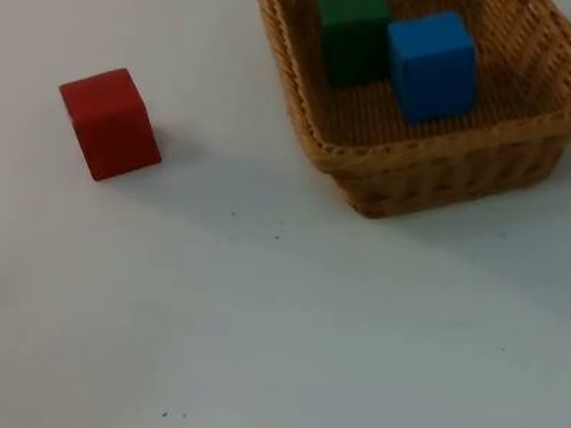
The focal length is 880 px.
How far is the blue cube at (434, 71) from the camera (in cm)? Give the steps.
Actual size ≈ 6.7 cm
Edges: (423, 18), (443, 116)
Apparent size = √((443 − 423)² + (116 − 18)²) = 100 px
Depth = focal length × actual size / apparent size = 880 × 6.7 / 100 = 59.0 cm
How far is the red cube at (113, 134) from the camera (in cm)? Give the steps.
Actual size ≈ 6.6 cm
Edges: (94, 76), (126, 171)
Apparent size = √((126 − 94)² + (171 − 76)²) = 100 px
Depth = focal length × actual size / apparent size = 880 × 6.6 / 100 = 58.1 cm
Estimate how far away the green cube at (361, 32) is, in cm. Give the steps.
Actual size ≈ 4.5 cm
Edges: (322, 37), (386, 30)
Apparent size = √((386 − 322)² + (37 − 30)²) = 64 px
Depth = focal length × actual size / apparent size = 880 × 4.5 / 64 = 61.9 cm
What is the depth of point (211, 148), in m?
0.64
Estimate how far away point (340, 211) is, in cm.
58.7
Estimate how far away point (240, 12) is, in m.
0.76
